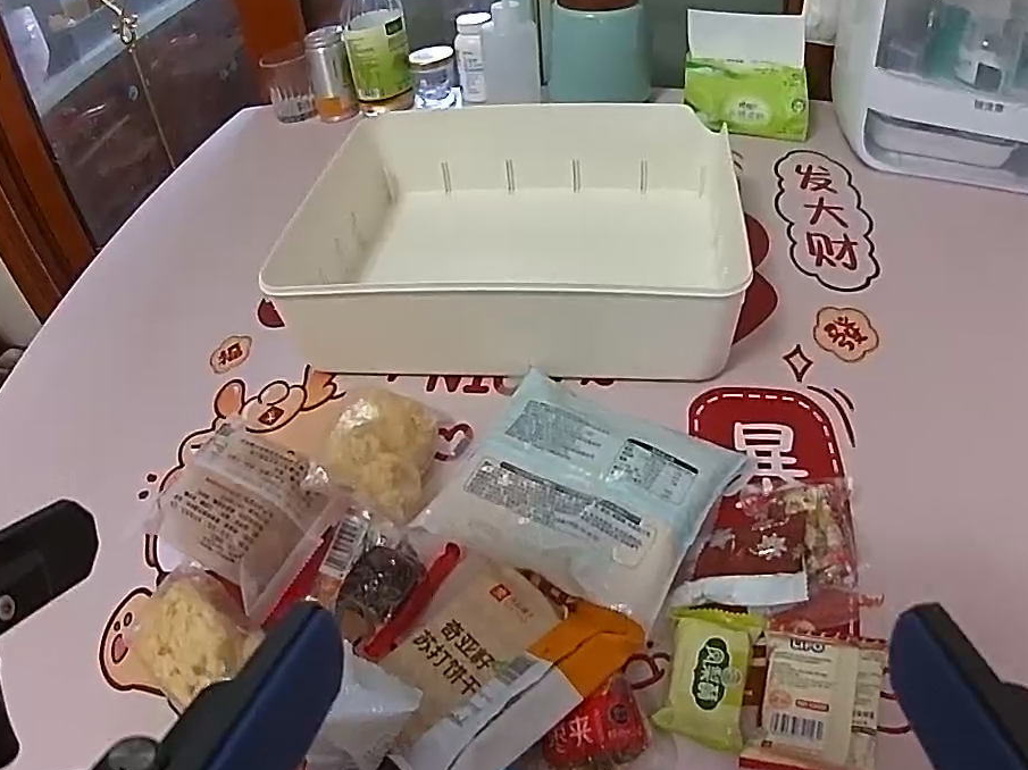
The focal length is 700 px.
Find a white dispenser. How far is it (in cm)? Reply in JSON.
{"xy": [963, 6], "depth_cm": 49.6}
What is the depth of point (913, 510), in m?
0.390
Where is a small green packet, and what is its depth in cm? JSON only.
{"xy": [711, 662], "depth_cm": 32.0}
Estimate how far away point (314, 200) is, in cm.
46.8
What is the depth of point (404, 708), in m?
0.271
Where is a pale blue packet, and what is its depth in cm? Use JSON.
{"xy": [578, 493], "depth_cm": 36.6}
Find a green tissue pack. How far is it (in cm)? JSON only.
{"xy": [742, 73], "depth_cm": 64.1}
